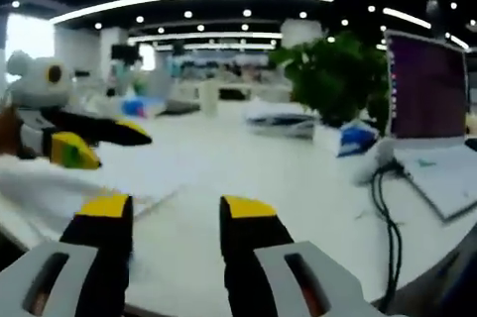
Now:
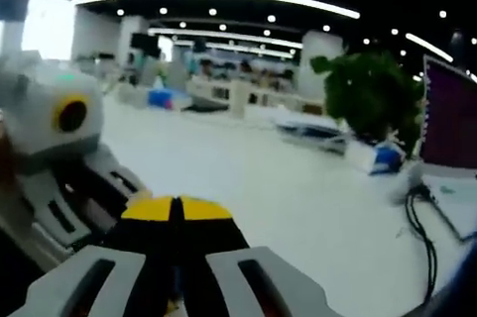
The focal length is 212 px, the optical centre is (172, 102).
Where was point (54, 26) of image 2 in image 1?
[34, 48]
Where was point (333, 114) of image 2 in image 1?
[299, 100]
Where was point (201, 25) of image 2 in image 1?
[179, 28]
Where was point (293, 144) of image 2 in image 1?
[263, 135]
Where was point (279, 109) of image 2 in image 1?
[253, 102]
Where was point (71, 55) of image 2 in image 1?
hidden
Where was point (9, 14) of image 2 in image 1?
out of view
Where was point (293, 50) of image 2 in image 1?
[273, 40]
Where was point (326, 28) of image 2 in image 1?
[303, 14]
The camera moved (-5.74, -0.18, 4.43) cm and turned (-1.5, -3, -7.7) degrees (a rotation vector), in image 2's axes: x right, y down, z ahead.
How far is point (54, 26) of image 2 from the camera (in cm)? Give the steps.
Match in image 1: (34, 48)
Lens distortion: too large to triangulate
Depth by eye ~ 427.7 cm
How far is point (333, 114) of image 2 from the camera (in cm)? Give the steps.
Match in image 1: (299, 100)
Lens distortion: too large to triangulate
Depth by eye ~ 43.7 cm
